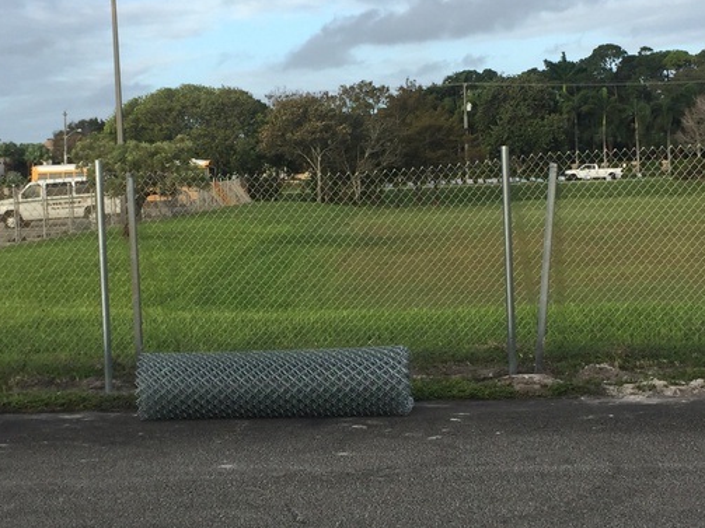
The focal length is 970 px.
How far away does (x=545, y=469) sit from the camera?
5.28 metres

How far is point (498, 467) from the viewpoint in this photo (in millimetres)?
5348

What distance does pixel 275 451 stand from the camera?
19.0ft

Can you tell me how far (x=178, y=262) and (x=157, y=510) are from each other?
564cm

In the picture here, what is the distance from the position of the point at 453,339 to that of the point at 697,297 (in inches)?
106

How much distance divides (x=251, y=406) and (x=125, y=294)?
648 centimetres

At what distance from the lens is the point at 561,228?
25.6ft

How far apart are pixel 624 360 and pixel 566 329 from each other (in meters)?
1.09

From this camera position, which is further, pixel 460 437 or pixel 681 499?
pixel 460 437

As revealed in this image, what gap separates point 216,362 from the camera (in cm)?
666

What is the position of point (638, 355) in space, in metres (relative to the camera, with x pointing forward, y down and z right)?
(7.95, 0.75, 2.34)

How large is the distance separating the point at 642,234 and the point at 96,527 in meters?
6.19

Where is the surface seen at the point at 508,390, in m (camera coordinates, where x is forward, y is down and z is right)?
(7.16, 0.93, 1.15)

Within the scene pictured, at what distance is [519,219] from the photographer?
25.5ft

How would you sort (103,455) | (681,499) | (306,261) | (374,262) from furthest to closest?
1. (306,261)
2. (374,262)
3. (103,455)
4. (681,499)

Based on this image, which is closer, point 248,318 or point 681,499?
point 681,499

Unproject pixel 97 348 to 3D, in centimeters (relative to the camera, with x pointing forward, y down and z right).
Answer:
(876, 76, -229)

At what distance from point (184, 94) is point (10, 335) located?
64.7 meters

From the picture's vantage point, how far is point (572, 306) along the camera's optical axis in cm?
960

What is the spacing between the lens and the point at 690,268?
30.0 feet

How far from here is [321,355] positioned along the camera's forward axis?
670cm

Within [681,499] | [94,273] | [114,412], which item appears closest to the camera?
[681,499]

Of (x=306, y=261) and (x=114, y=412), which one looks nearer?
(x=114, y=412)
